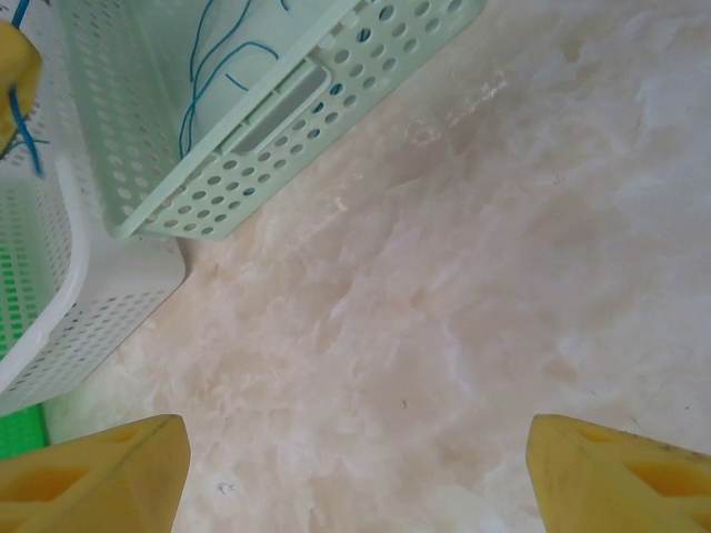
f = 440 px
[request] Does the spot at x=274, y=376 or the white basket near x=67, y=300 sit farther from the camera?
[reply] the spot at x=274, y=376
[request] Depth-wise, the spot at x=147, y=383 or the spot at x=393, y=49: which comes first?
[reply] the spot at x=393, y=49
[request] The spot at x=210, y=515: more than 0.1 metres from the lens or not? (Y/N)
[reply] Y
